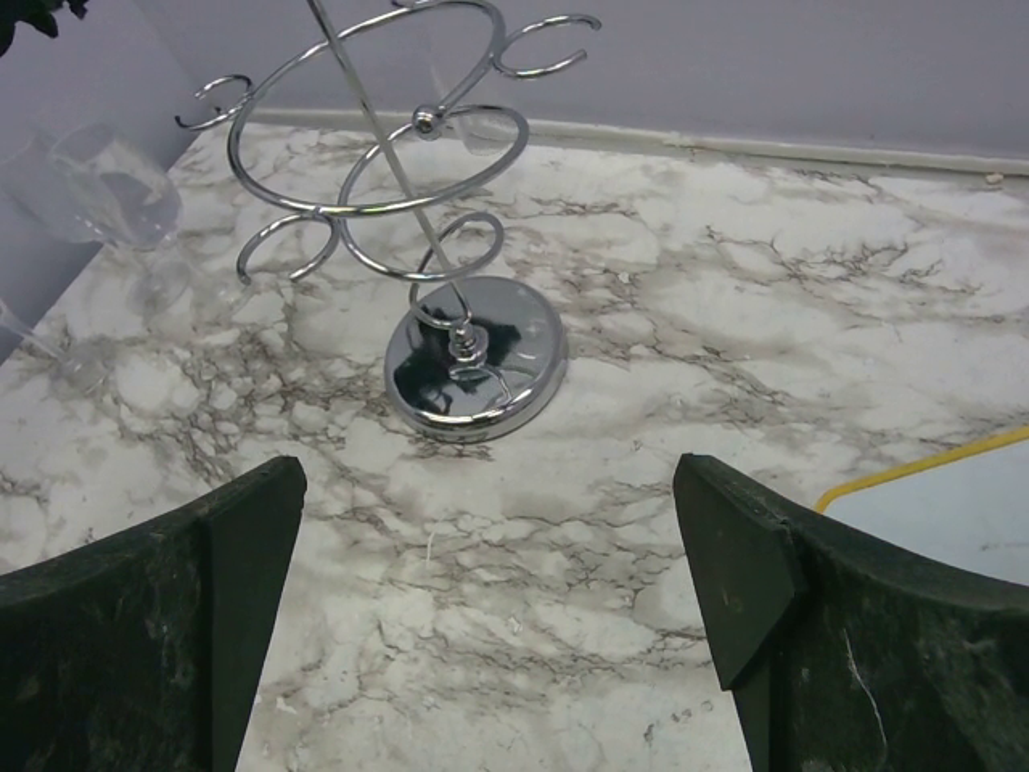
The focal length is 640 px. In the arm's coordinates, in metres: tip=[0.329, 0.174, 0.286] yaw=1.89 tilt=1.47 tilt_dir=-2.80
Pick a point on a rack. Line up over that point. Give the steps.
Rack: pixel (476, 378)
Where the gripper would land: (610, 669)
Gap right in the picture ≈ -0.077 m
Gap up in the picture ≈ 0.203 m
Picture right, in the arm's axes = (cos(yaw), sin(yaw)) = (cos(1.89), sin(1.89)) = (-0.314, 0.949)
Picture up, in the arm's axes = (-sin(yaw), cos(yaw)) = (-0.949, -0.314)
Move = gap right * picture right + gap up * picture up = -0.077 * (-0.314, 0.949) + 0.203 * (-0.949, -0.314) = (-0.168, -0.137) m
Target = tip + move = (0.329, 0.174) + (-0.168, -0.137) = (0.161, 0.037) m
Distance to move = sqrt((-0.168)^2 + (-0.137)^2) = 0.217 m
Lined up before the move (within 0.02 m)? 0.217 >= 0.02, so no
